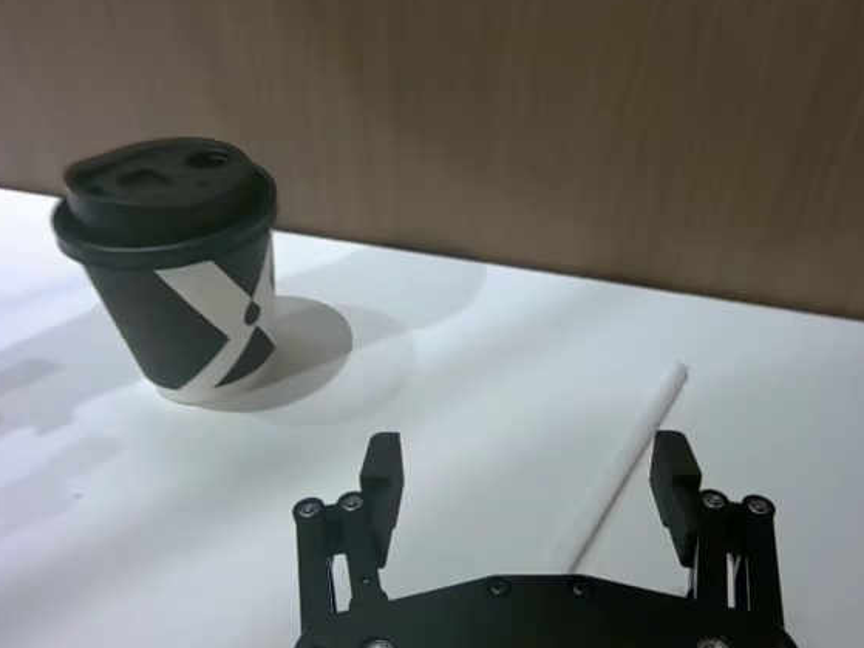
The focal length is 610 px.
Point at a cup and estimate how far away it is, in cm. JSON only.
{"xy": [166, 220], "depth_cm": 23.3}
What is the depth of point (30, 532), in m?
0.238
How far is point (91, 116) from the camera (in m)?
0.413
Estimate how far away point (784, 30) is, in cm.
29.9
